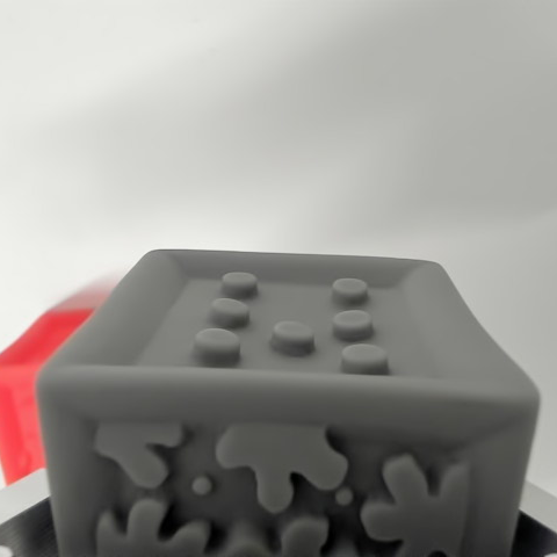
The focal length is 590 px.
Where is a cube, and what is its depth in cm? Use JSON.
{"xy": [248, 405], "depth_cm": 6.7}
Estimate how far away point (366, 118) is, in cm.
21.1
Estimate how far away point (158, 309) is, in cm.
8.7
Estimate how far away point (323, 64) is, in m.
0.206
